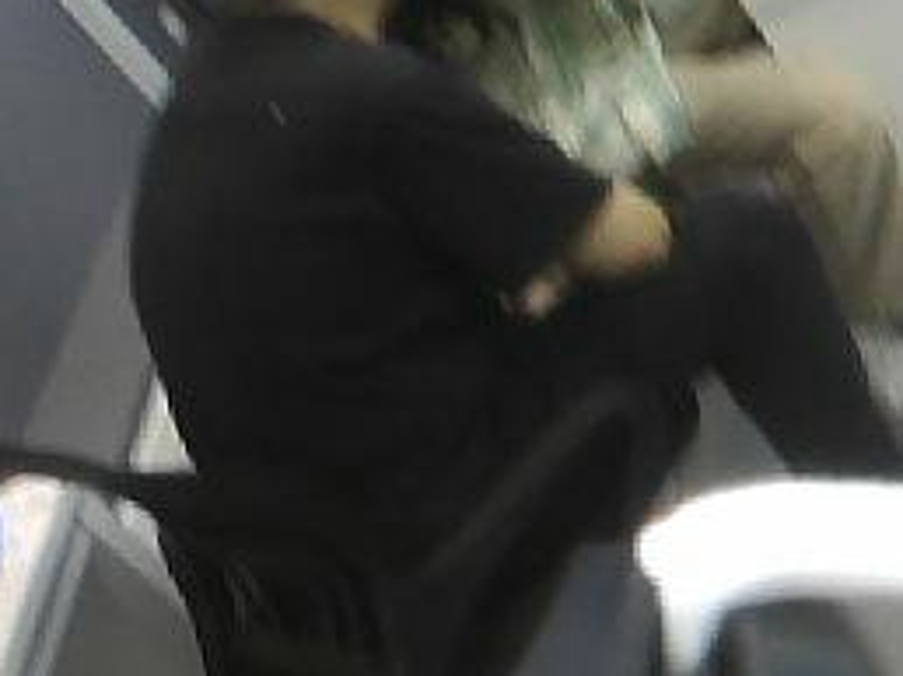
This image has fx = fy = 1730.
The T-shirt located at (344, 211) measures 0.39 m across.
